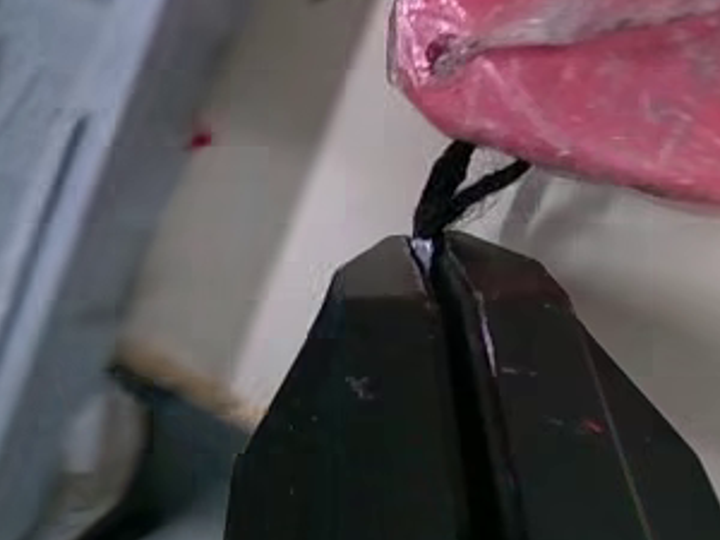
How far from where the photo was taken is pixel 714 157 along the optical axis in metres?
0.086

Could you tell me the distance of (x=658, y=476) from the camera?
0.217 feet

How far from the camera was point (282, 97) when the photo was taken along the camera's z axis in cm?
12.1

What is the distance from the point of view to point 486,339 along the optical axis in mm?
76

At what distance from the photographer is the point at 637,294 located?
0.341 feet

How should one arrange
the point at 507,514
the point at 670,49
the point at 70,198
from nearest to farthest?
the point at 507,514, the point at 670,49, the point at 70,198

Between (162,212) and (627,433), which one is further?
(162,212)

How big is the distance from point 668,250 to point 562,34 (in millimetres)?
28

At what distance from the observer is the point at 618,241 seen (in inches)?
4.12

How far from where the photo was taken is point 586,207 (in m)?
0.106

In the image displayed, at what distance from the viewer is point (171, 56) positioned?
0.110 meters

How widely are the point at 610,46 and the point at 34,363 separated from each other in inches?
2.95

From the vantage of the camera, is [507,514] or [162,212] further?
[162,212]

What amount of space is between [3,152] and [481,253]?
0.250 feet

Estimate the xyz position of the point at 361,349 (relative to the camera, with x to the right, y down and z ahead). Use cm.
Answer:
(0.0, 0.6, 7.4)

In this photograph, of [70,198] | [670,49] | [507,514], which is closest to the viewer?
[507,514]

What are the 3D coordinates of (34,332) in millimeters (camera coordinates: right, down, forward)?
(-38, 7, 112)

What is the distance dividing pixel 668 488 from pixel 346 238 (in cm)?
6.0

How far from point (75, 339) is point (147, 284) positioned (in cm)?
1.3

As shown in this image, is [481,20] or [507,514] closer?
[507,514]

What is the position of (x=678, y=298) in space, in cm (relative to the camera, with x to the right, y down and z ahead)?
(3.4, 0.3, 10.2)

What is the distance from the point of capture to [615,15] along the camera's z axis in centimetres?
8.8
